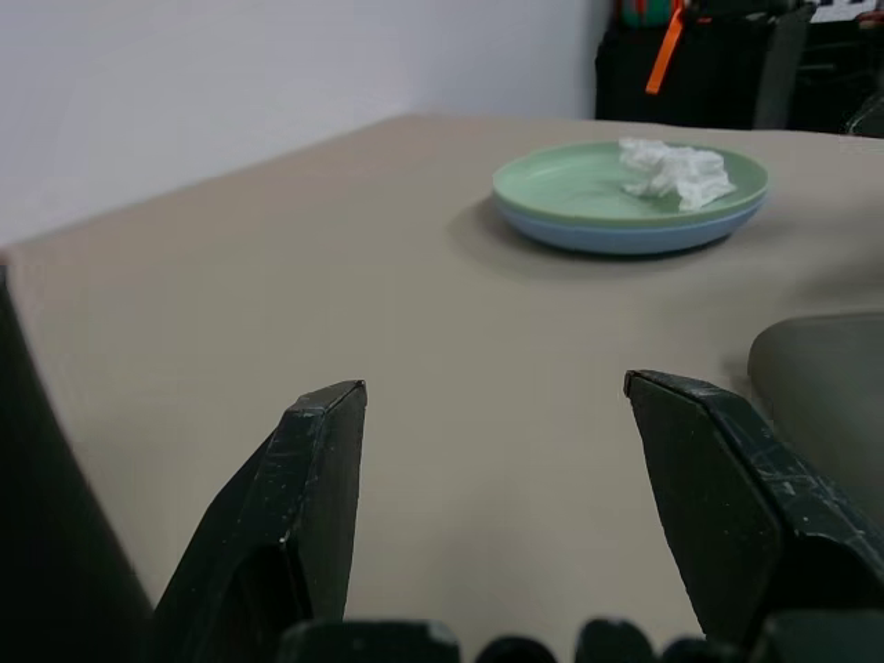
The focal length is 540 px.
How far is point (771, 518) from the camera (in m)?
0.061
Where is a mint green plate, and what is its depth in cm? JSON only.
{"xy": [569, 183], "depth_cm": 44.5}
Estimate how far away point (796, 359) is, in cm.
21.7
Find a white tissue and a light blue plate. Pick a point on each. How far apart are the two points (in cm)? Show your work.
White tissue: pixel (688, 171), depth ≈ 37.3 cm
Light blue plate: pixel (575, 238), depth ≈ 34.4 cm
Offset across the image ≈ 10.1 cm
Depth offset = 37.3 − 34.4 = 2.9 cm
Total distance = √(offset across the image² + depth offset²) = √(10.1² + 2.9²) = 10.5 cm
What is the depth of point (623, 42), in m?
0.967
